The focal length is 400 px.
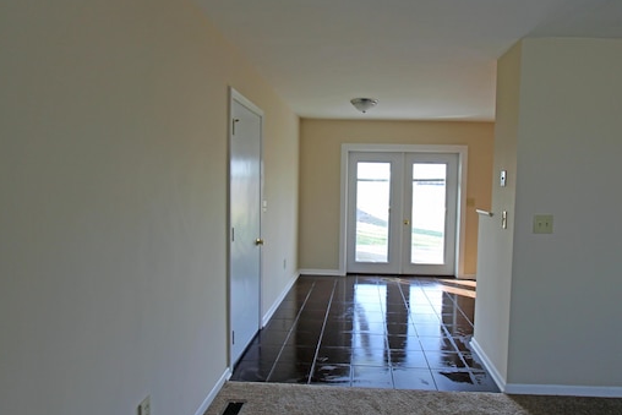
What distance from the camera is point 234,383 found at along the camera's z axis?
2750 millimetres

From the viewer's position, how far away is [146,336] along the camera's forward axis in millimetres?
1754

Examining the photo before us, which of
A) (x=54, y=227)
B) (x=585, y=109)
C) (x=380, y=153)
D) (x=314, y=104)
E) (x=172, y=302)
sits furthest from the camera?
(x=380, y=153)

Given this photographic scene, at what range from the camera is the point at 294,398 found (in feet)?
8.36

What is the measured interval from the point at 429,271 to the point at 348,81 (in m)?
3.43

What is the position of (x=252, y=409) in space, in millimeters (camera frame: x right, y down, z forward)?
(-336, 1196, 2440)

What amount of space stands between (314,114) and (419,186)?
1851 mm

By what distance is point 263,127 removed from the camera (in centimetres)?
363

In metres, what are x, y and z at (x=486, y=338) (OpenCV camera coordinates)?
(1.35, 1.00, 2.97)

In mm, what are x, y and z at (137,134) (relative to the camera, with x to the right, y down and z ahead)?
(-680, -294, 1612)

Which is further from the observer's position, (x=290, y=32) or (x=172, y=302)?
(x=290, y=32)

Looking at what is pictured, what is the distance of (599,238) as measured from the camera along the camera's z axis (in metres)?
2.39

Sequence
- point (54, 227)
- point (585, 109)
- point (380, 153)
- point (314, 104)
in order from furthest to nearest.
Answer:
point (380, 153)
point (314, 104)
point (585, 109)
point (54, 227)

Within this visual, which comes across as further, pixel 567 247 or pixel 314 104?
pixel 314 104

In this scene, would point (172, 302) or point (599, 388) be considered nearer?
point (172, 302)

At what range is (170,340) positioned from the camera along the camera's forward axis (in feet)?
6.51

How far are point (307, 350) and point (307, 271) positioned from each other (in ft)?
8.58

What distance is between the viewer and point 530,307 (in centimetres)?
248

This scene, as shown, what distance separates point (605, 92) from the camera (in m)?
2.31

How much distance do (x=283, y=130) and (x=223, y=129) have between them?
199 centimetres

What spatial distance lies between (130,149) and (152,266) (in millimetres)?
523

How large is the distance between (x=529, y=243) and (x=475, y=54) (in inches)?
52.7

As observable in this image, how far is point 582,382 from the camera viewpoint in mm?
2484
